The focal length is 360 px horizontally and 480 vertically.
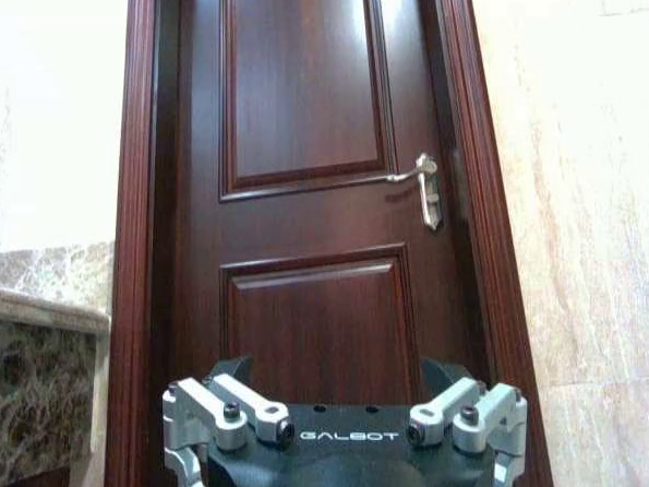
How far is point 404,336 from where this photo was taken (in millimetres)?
809

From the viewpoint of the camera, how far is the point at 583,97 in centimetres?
79.2

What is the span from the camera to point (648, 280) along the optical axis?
0.703 metres

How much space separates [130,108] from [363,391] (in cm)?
73.2

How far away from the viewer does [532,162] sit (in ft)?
2.530

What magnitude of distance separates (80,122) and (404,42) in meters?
0.835

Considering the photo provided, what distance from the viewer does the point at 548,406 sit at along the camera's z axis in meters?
0.671

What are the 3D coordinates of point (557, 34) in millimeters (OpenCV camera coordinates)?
(544, -365, 831)

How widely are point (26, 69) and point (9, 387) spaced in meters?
0.675

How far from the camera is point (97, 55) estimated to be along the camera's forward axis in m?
0.881

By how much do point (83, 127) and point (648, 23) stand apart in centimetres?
132.3

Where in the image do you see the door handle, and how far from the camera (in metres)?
[424,183], 0.863 metres

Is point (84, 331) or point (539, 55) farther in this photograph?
point (539, 55)

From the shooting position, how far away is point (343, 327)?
0.820m

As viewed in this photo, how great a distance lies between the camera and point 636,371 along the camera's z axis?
2.204 ft

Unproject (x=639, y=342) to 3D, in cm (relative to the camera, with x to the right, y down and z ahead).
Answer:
(60.3, 14.2, 68.1)
